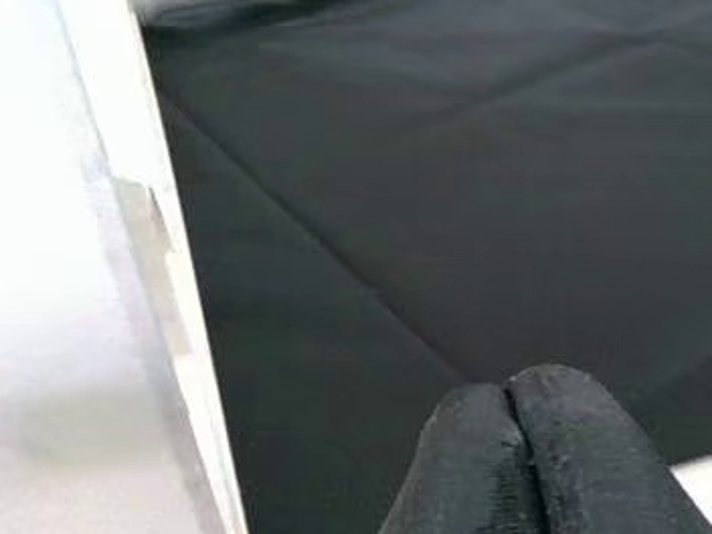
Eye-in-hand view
Question: I need to know which of point (583, 423) and point (47, 395) is farther from the camera. Answer in a sentence.
Answer: Out of point (583, 423) and point (47, 395), the one further from the camera is point (47, 395).

Question: Measure the straight-line distance from point (45, 3) to point (47, 395). A rough figure will do. Tell me briefly.
Answer: As the crow flies, point (45, 3) to point (47, 395) is 0.04 m.

Question: distance camera point (31, 239)
A rough figure will do. Tell me briefly.
Answer: Point (31, 239) sits 0.09 m from the camera.

Question: distance camera point (45, 3)
A rough figure will do. Tell me briefly.
Answer: Point (45, 3) lies at roughly 0.08 m from the camera.

Question: What's the range from the camera to point (450, 446)? A rough figure will do. Answer in a sentence.
Answer: The distance between the camera and point (450, 446) comes out to 0.07 m.

Question: What's the depth of point (13, 144) in this frame? A rough figure will do. Tell me briefly.
Answer: Along the camera's viewing axis, point (13, 144) is 0.08 m out.

Question: Distance from camera to point (482, 476): does it exceed 0.15 m? Answer yes or no.
Answer: No.

